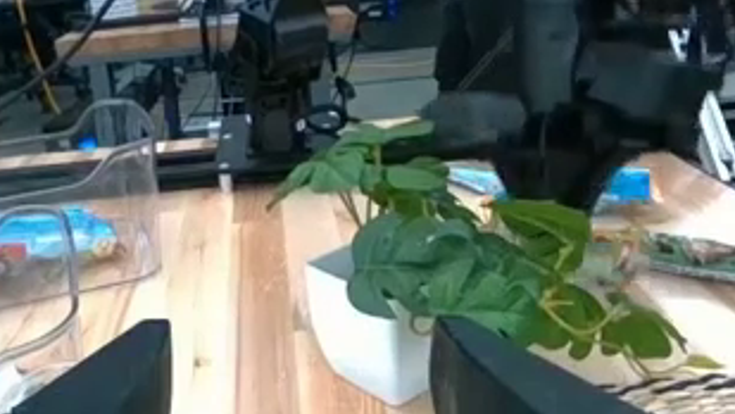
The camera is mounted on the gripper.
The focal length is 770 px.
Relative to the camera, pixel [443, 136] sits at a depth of 44.2 cm.
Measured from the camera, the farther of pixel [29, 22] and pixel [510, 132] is pixel [29, 22].
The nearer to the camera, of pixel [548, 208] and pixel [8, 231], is pixel [548, 208].
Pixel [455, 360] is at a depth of 9.7 cm.
